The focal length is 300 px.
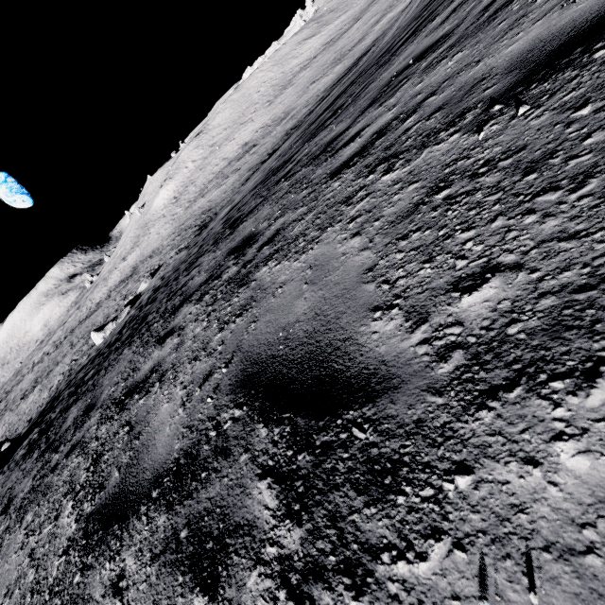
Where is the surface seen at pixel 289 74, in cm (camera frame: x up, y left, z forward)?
(4203, 235, 5569)

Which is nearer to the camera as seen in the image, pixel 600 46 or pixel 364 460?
pixel 364 460

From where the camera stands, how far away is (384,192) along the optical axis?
2316 millimetres

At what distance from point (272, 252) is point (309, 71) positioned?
5638cm

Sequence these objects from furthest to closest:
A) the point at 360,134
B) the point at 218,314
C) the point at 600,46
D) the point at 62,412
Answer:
the point at 62,412 > the point at 360,134 > the point at 218,314 > the point at 600,46

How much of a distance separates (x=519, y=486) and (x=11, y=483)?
9.49 metres

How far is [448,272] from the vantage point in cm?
128

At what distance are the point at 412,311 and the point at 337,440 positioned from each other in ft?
1.98

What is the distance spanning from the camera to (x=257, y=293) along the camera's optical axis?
2924 millimetres

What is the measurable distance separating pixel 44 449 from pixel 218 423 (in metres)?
6.96

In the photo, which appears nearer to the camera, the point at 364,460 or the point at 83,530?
the point at 364,460

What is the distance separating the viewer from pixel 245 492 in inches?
51.1

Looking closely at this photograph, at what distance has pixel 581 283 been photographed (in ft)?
2.86

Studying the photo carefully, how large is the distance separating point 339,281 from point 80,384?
1202 cm

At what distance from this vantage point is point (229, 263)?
502cm

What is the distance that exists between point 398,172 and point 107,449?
3.84 metres

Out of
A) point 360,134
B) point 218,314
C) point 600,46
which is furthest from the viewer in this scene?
point 360,134

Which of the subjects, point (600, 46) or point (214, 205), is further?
point (214, 205)

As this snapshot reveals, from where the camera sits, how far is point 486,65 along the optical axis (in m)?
2.51

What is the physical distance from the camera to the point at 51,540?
8.51 feet

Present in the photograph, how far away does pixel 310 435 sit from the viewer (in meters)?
1.24

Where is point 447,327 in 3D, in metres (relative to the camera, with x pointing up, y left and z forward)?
(-0.09, -0.53, 1.10)

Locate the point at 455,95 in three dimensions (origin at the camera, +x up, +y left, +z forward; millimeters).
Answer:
(1771, -1303, 2582)
